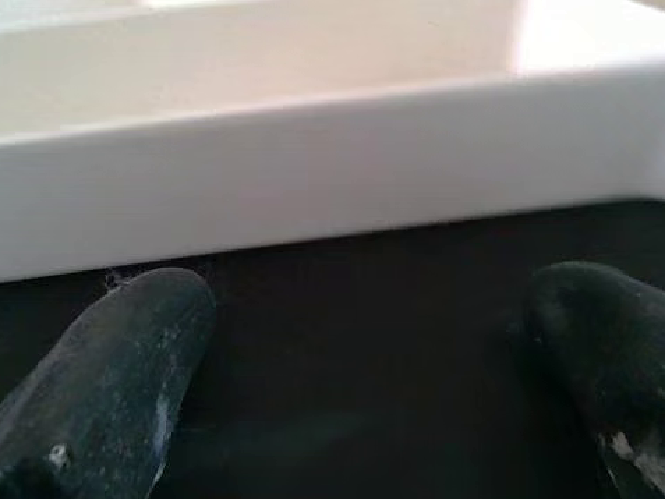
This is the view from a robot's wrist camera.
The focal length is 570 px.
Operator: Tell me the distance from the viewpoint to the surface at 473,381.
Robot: The camera is separated from the surface at 473,381 by 0.096 m.
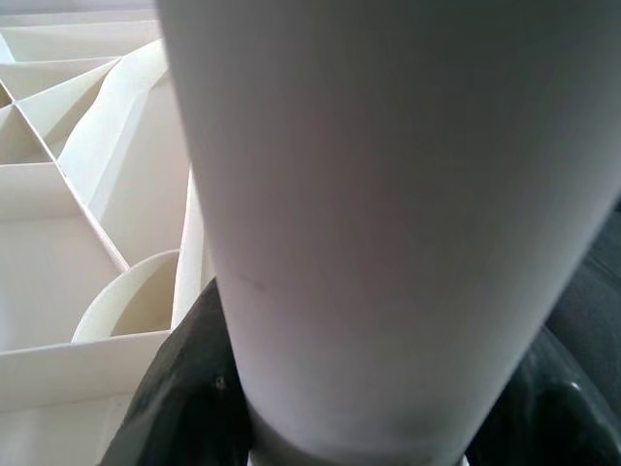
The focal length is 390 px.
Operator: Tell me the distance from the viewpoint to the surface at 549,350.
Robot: The camera is separated from the surface at 549,350 by 0.062 m.
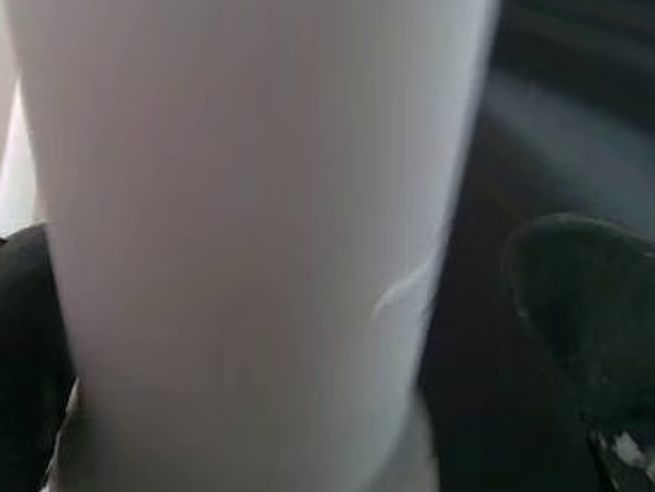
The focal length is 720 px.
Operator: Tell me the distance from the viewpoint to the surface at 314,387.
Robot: The camera is separated from the surface at 314,387 by 0.066 m.
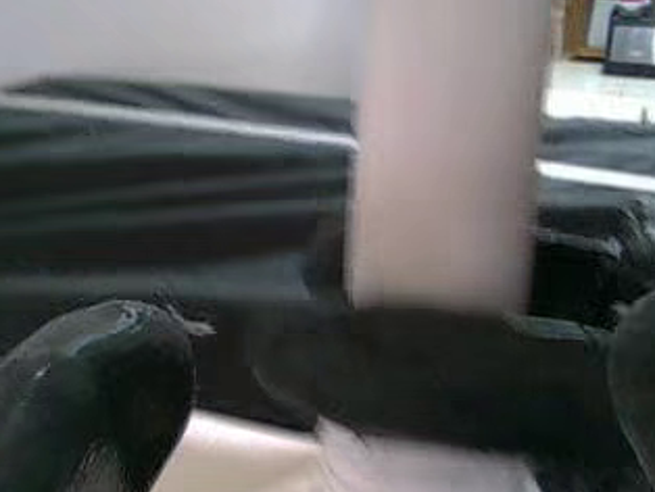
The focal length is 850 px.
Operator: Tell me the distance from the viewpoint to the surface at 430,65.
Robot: The camera is separated from the surface at 430,65 by 0.168 m.
